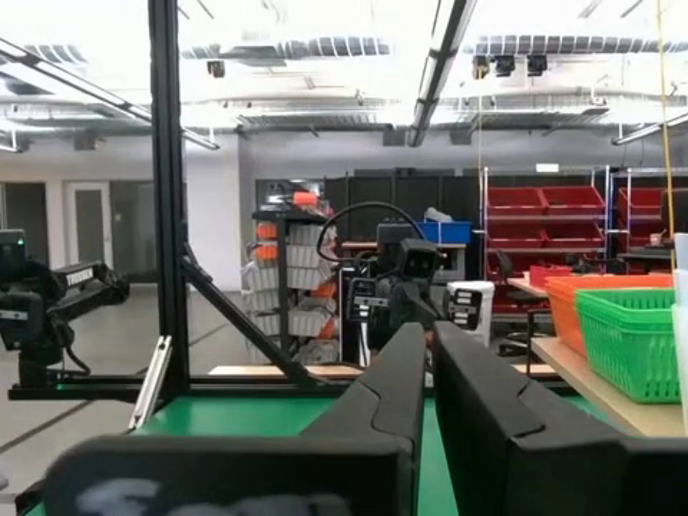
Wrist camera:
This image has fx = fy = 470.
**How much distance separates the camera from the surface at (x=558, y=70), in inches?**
Around 156.8 inches.

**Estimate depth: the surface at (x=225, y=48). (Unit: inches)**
139.0 inches from the camera.

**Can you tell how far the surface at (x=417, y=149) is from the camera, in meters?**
Around 4.838 meters.

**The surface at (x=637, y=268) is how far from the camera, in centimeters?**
It's about 329.4 centimeters away.

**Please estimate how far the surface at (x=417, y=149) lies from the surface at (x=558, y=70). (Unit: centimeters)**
Around 151.4 centimeters.

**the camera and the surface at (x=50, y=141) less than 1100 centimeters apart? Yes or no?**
yes

